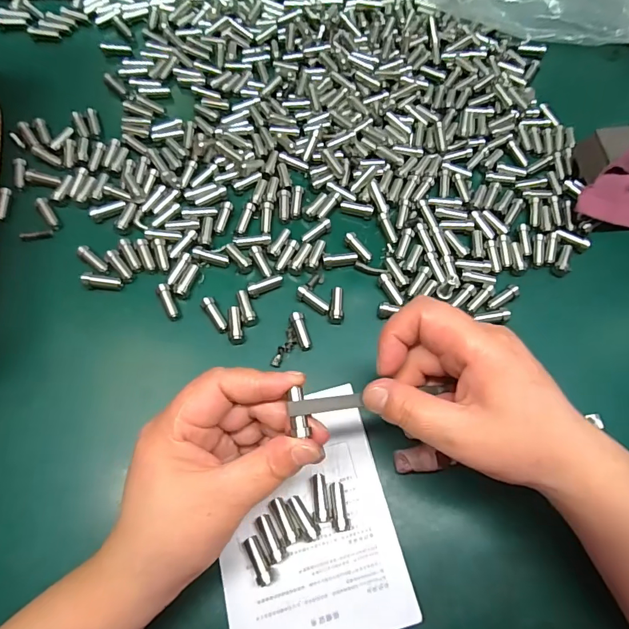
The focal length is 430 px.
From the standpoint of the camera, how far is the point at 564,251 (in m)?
0.339

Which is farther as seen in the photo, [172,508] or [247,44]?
[247,44]

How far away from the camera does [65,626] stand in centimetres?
18.4

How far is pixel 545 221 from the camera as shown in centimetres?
34.8

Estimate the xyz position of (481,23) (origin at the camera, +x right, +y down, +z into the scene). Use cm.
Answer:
(17.5, -30.3, 44.7)

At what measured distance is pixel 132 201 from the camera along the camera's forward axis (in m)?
0.346

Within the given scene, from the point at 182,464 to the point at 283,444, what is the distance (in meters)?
0.047

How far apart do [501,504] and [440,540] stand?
0.045 meters

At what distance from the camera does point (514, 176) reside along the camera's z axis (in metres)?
0.366

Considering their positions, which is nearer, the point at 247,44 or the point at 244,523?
the point at 244,523

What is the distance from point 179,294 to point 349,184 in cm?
16.4

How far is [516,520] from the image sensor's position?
10.06 inches

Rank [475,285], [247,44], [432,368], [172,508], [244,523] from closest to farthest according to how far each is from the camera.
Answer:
[172,508], [432,368], [244,523], [475,285], [247,44]

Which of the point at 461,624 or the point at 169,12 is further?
the point at 169,12

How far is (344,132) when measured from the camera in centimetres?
37.2

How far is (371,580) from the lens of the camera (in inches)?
9.53

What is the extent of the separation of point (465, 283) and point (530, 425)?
150mm

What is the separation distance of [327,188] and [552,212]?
18.9 cm

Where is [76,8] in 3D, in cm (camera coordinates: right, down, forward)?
(-23.7, -30.6, 44.5)

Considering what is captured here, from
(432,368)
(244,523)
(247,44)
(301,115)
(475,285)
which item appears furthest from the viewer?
(247,44)

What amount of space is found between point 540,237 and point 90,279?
0.346 m

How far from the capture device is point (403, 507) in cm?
26.1

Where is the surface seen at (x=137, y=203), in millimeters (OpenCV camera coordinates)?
(-140, -88, 347)
